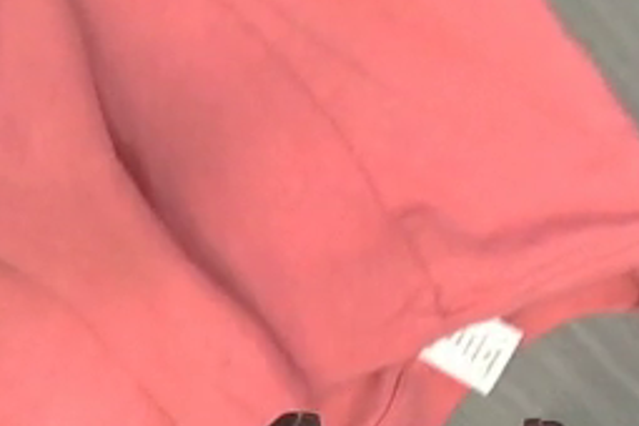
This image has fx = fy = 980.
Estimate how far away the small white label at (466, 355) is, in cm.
35.6
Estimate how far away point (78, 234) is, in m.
0.320
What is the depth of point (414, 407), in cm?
36.4
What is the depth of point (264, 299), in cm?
34.3
